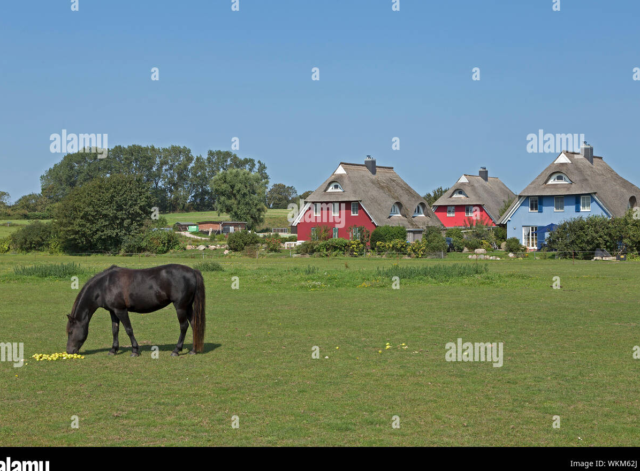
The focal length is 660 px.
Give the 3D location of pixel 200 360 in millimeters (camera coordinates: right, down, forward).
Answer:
(-2717, 2852, 14994)

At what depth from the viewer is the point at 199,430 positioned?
9586mm

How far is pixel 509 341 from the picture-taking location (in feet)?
57.3

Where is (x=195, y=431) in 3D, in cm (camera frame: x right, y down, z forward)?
(-181, 285, 955)

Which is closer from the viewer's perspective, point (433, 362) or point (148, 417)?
point (148, 417)

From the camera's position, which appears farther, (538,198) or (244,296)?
(538,198)

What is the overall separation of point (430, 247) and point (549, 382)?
51.3 meters

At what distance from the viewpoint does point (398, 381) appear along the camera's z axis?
12808 millimetres

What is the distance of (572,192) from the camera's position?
231 feet

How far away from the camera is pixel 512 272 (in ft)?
134

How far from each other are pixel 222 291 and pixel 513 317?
15.2m

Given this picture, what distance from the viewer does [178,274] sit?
15.1 m

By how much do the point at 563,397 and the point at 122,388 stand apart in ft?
26.2

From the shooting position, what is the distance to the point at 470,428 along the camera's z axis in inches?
378

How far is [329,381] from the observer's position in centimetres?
1278

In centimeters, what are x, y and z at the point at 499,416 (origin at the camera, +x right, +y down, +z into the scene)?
(280, 283, 1027)

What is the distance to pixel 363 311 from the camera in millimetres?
24449

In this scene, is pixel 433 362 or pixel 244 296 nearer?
pixel 433 362

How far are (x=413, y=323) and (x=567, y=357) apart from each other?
21.1ft

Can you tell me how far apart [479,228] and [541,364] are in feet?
202

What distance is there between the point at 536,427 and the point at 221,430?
462cm
